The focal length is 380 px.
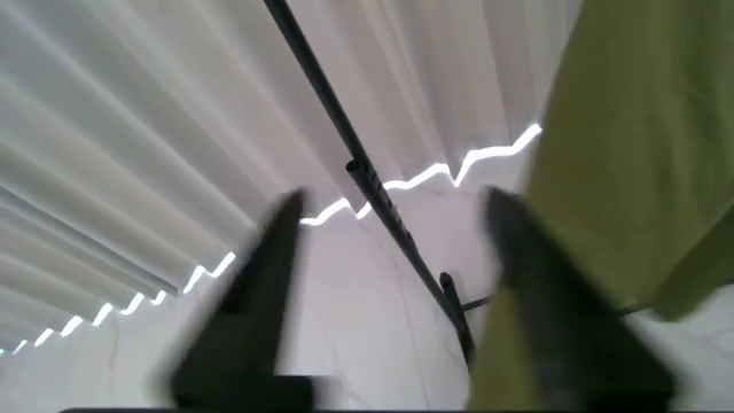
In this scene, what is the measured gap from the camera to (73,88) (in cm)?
101.8

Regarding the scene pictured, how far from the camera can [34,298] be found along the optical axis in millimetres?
1619

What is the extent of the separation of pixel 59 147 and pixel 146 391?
0.94 metres

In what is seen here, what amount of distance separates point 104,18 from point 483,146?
1248 mm

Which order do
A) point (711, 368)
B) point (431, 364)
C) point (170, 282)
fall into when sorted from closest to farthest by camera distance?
point (711, 368) < point (431, 364) < point (170, 282)

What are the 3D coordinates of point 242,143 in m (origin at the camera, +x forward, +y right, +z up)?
(1.259, -0.417, 0.216)

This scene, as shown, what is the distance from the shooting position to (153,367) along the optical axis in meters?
1.46

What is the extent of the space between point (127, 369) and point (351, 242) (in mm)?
1076

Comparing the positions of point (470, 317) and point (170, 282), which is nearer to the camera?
point (470, 317)

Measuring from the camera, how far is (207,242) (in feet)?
5.08

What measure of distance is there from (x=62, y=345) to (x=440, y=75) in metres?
2.12

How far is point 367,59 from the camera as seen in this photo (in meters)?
1.12

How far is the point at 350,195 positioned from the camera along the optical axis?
1488 mm

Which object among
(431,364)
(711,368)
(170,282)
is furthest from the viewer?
(170,282)

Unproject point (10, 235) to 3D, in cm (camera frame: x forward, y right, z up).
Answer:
(133.2, -129.1, -10.4)

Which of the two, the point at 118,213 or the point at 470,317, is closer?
the point at 470,317

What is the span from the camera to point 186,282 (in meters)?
1.69

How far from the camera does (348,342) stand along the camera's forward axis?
3.992 feet

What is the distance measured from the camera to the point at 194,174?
129.6cm

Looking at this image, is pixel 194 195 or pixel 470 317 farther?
pixel 194 195

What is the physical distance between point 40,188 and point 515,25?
5.288ft

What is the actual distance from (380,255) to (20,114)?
1177 millimetres

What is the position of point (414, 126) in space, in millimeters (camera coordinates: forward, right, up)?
(1332, 179, 290)
